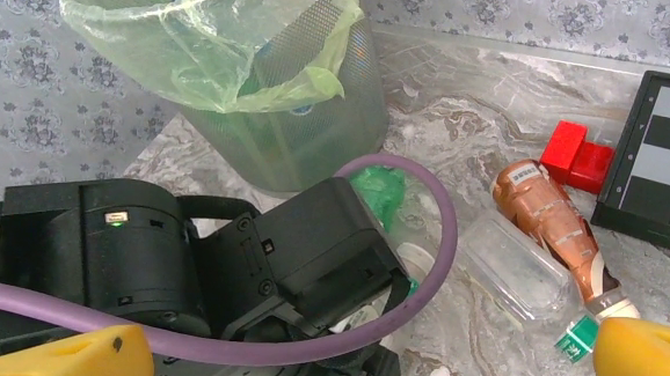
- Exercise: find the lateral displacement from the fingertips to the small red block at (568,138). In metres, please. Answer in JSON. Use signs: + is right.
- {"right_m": 0.209}
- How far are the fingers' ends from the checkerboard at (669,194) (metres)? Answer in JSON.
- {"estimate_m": 0.403}
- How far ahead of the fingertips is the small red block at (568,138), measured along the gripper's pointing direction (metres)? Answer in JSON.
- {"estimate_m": 0.368}
